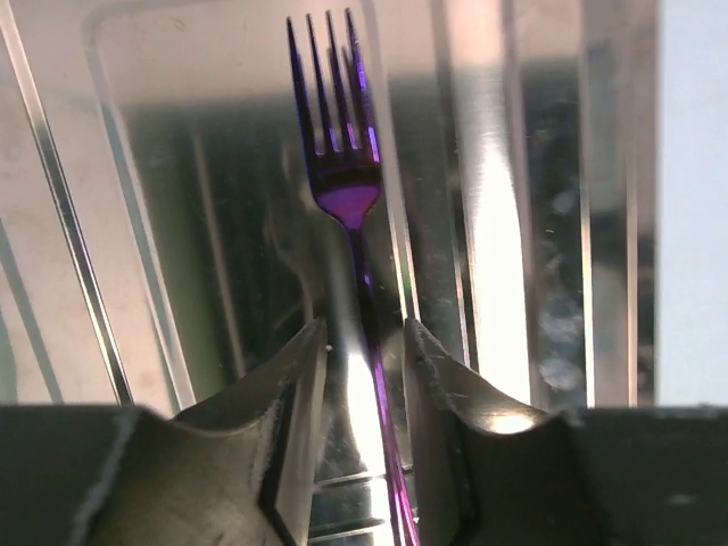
In this image, the depth of the purple fork at x=347, y=181 is roughly 149 mm.
The distance between the lens and the steel tray at x=512, y=228 is 158 mm.
The direct distance between the spot at x=487, y=425 and the steel tray at x=512, y=228 works out to 105 mm.
Taking the spot at x=308, y=449 as the reference, the spot at x=134, y=34 is farther away by 26 mm.
In camera coordinates, the spot at x=254, y=229 has a depth of 152 mm.
